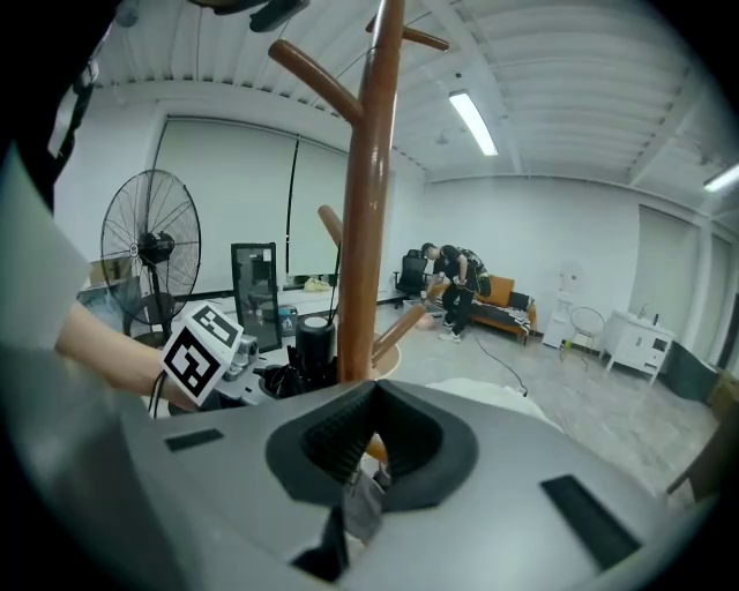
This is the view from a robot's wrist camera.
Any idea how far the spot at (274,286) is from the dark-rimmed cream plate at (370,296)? This photo doesn't show any dark-rimmed cream plate.
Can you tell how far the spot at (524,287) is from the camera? Around 243 centimetres.
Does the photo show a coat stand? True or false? true
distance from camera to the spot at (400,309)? Roughly 321 centimetres.
